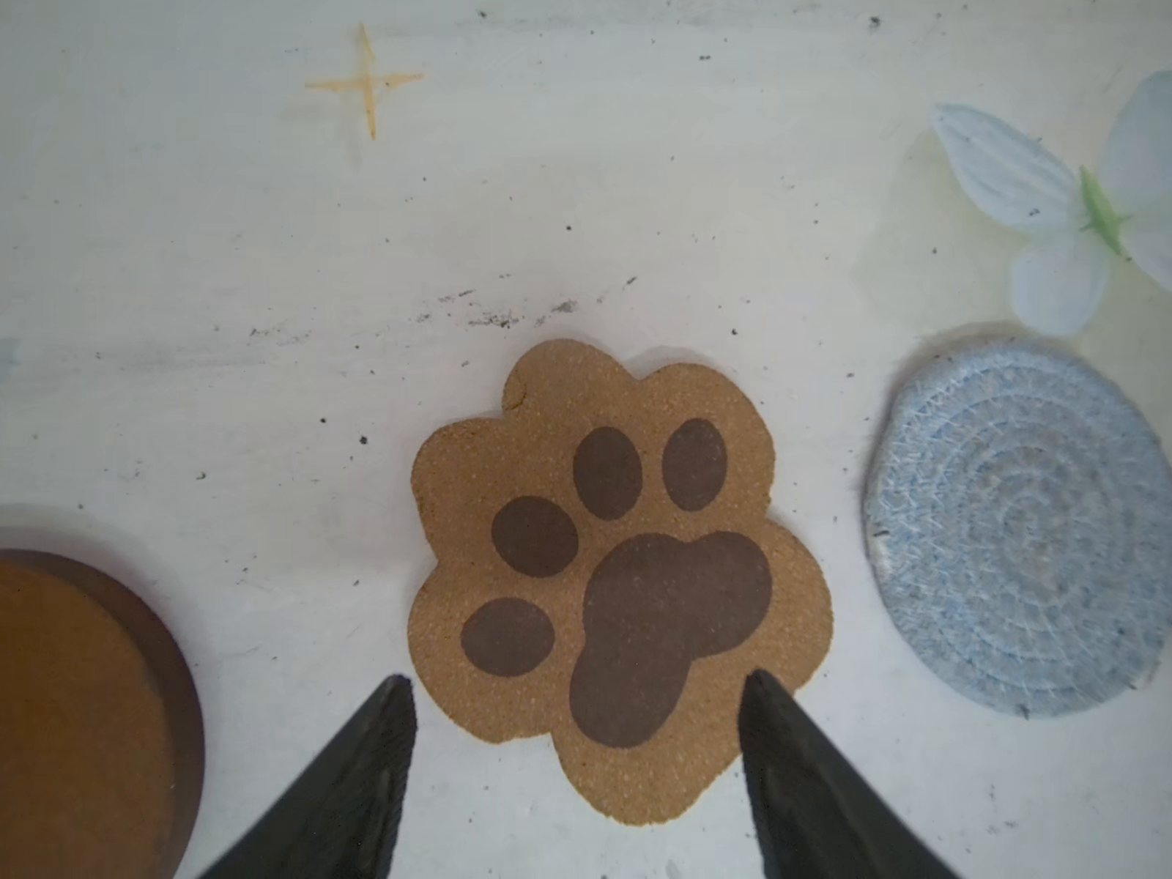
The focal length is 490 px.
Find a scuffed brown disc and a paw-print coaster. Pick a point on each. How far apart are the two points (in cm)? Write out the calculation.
Scuffed brown disc: at (48, 721), depth ~ 12.1 cm
Paw-print coaster: at (620, 584), depth ~ 14.1 cm
Gap across the image ~ 14.4 cm
Depth gap = 14.1 - 12.1 = 2.0 cm
Total distance = sqrt(gap across the image**2 + depth gap**2) = sqrt(14.4**2 + 2.0**2) = 14.5 cm
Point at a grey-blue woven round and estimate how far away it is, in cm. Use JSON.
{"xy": [1025, 505], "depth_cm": 15.5}
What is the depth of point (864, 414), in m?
0.16
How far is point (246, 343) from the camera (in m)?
0.14
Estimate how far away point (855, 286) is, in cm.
16.2
